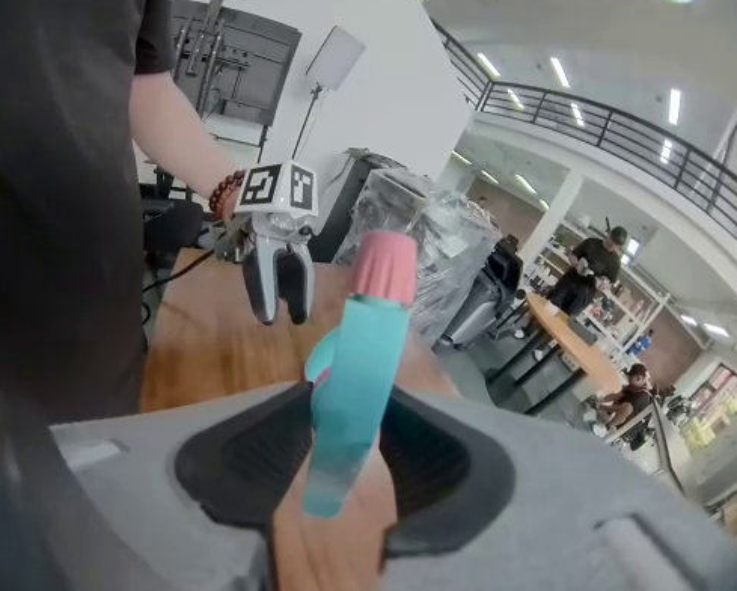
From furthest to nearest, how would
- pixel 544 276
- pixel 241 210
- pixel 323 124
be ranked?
pixel 544 276, pixel 323 124, pixel 241 210

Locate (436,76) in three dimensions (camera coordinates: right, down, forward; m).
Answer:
(0.709, -2.068, 1.582)

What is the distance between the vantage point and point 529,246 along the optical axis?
311.4 centimetres

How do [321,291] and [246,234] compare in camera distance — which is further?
[321,291]

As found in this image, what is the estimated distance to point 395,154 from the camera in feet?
6.469

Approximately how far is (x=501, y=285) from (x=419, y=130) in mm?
1673

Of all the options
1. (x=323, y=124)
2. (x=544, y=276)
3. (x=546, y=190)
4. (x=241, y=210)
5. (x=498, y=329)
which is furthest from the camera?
(x=546, y=190)

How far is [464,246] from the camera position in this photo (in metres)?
0.876

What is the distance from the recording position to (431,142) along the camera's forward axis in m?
2.098

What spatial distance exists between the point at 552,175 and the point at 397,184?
424.9cm

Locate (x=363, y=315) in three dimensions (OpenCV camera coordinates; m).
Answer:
(-0.001, 0.007, 0.077)

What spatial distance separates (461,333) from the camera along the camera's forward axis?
1.680 metres

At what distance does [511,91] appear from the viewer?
9.658 ft

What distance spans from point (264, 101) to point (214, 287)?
1.423 meters

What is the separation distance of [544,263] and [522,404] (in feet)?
8.486

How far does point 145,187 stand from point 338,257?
5.487ft

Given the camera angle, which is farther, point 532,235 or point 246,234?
point 532,235

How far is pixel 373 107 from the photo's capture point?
5.028 feet

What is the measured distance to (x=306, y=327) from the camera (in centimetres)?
45.8

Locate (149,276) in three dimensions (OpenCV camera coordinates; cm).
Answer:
(-129.4, -7.8, 101.0)

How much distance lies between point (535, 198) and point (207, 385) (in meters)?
5.912

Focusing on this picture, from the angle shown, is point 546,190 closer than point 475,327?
No

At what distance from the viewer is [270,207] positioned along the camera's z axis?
8.55 inches
